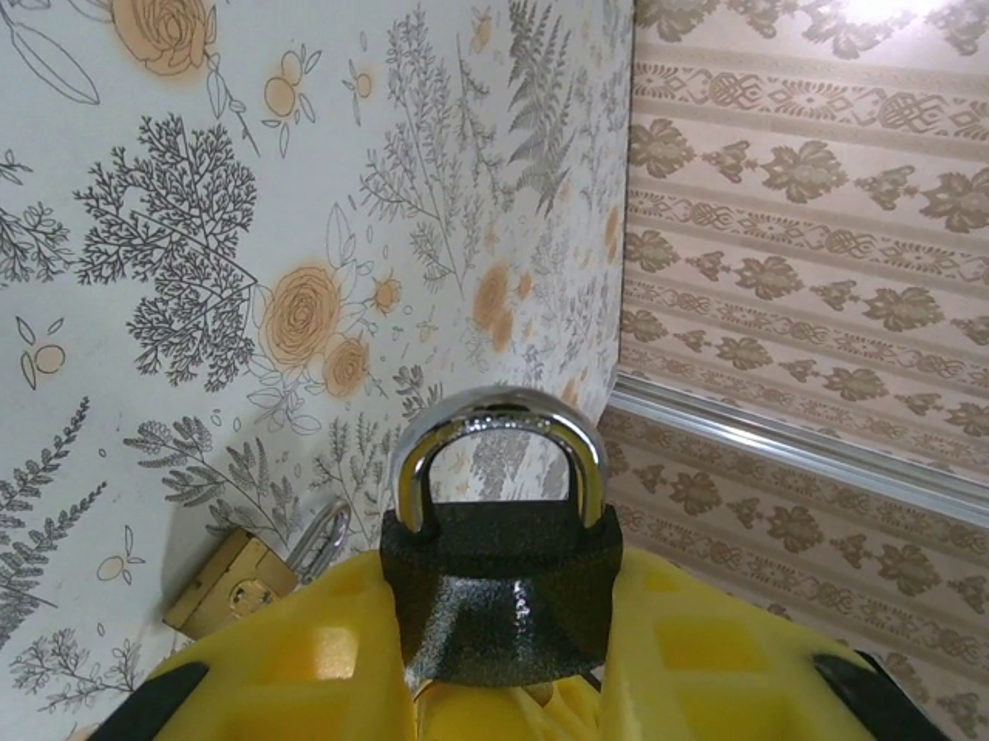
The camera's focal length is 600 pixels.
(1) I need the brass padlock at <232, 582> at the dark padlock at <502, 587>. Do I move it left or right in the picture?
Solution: Right.
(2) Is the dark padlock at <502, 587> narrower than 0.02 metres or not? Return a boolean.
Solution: False
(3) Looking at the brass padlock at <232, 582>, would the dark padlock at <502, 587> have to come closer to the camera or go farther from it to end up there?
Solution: Farther.
